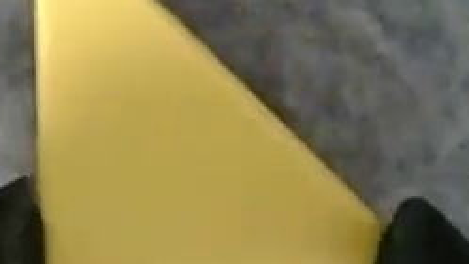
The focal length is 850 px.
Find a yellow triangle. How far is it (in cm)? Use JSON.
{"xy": [202, 236], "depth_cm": 11.1}
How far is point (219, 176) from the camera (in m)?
0.107
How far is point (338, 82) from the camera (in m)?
0.120
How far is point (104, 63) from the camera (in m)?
0.101
